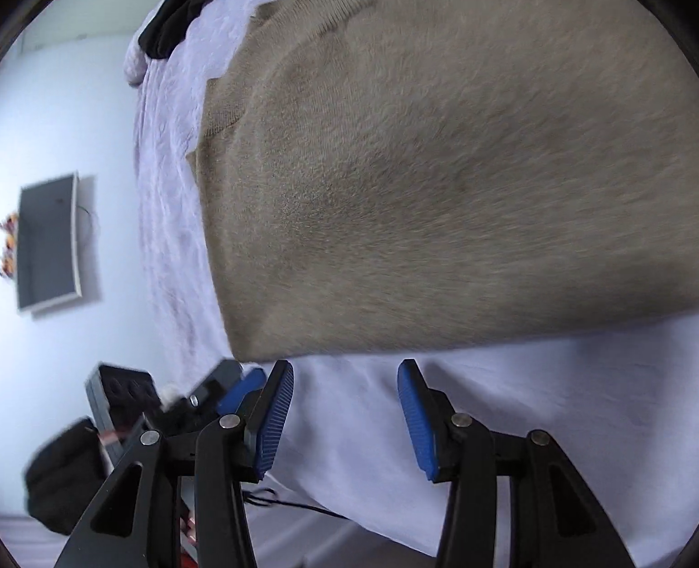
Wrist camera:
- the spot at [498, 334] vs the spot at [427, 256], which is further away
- The spot at [427, 256]
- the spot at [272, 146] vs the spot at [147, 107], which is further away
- The spot at [147, 107]
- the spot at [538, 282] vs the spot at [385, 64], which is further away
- The spot at [385, 64]
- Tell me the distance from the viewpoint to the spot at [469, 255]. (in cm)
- 11.0 cm
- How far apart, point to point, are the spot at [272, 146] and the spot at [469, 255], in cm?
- 15.7 cm
